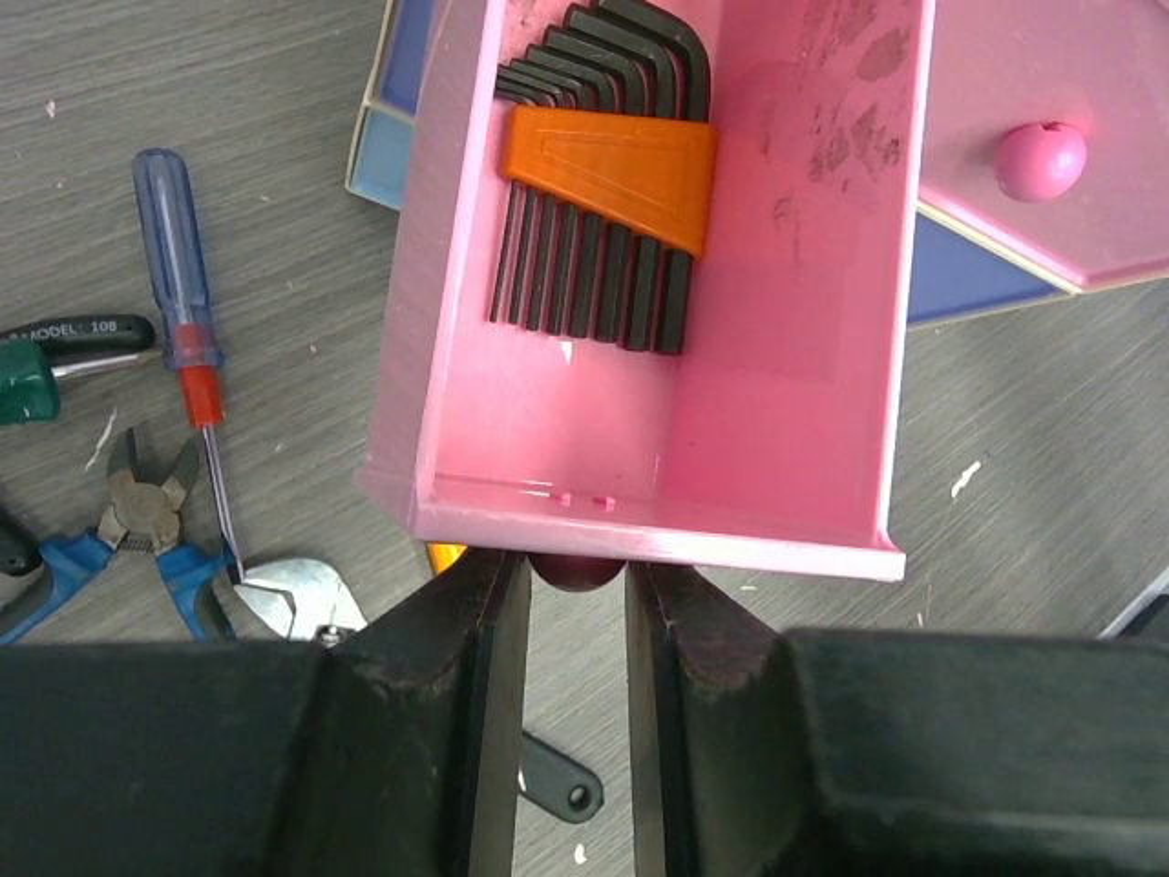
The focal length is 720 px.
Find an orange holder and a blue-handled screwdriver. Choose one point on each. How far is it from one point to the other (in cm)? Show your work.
Orange holder: pixel (640, 172), depth ~ 16.3 cm
Blue-handled screwdriver: pixel (176, 265), depth ~ 26.0 cm
Difference across the image ~ 16.2 cm
Depth difference = 26.0 - 16.3 = 9.7 cm
Total distance = sqrt(difference across the image**2 + depth difference**2) = sqrt(16.2**2 + 9.7**2) = 18.9 cm
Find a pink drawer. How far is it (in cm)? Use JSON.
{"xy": [740, 452], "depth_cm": 14.4}
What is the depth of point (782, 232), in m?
0.140
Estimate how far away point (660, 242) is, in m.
0.166
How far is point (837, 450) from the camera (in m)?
0.118
